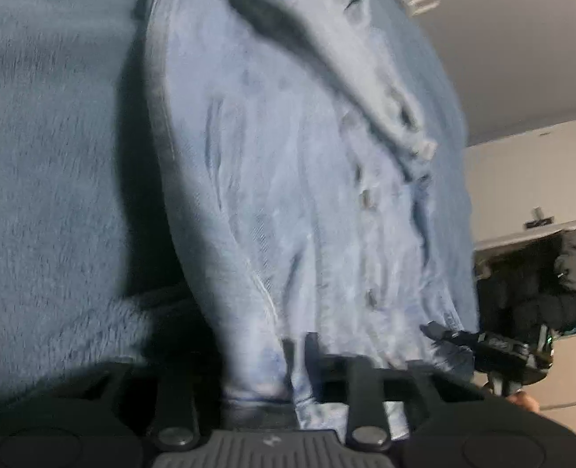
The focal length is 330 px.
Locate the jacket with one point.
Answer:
(286, 196)

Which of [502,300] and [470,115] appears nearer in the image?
[502,300]

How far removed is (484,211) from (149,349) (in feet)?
8.902

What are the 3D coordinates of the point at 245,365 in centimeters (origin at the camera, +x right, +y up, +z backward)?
(-1.4, -4.4, -10.6)

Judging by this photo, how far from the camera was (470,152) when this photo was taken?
8.410 feet

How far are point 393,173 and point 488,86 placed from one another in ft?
7.780

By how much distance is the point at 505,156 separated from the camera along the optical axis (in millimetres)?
2326

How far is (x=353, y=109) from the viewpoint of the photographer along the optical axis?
0.338 meters

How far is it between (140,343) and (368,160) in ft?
0.908

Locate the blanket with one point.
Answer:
(21, 165)

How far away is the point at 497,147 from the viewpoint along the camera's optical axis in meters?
2.411

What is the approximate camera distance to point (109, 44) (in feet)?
0.368

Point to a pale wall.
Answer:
(529, 54)

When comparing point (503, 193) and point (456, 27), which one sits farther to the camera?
point (503, 193)

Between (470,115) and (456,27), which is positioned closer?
(456,27)

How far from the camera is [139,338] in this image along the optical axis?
11.7 cm

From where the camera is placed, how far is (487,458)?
0.043 meters

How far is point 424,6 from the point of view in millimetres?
1548

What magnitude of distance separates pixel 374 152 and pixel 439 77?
0.773 metres

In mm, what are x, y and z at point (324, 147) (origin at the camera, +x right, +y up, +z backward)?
(29, 67, -254)
